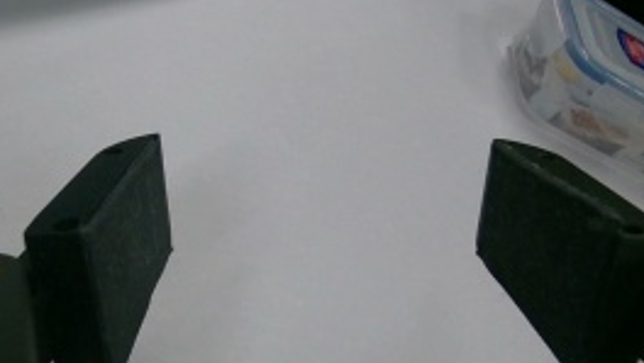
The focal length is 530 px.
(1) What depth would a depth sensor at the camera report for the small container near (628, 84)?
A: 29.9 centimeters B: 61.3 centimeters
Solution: A
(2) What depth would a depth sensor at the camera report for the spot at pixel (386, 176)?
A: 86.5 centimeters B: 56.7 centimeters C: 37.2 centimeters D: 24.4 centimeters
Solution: D
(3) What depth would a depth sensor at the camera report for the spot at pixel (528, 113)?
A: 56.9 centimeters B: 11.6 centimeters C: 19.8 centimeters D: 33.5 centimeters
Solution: D
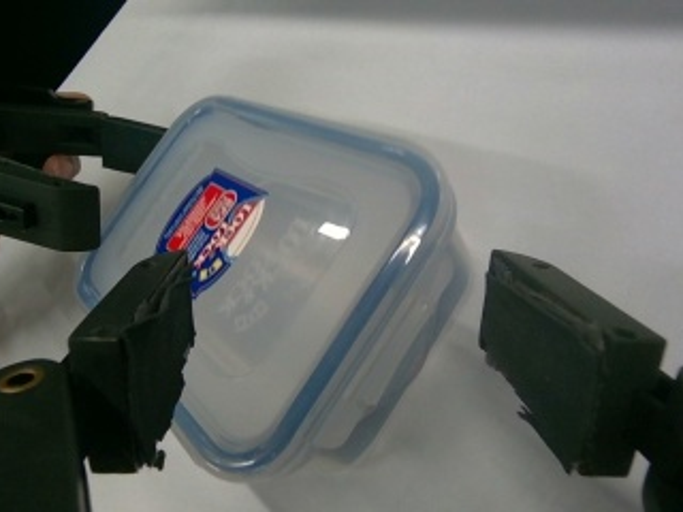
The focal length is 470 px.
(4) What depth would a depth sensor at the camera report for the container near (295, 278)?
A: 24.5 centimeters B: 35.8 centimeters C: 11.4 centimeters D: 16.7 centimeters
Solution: C
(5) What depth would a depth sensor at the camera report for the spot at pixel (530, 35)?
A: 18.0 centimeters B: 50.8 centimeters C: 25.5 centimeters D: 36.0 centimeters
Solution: A
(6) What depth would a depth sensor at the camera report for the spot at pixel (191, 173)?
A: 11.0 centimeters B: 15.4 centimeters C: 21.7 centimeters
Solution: B
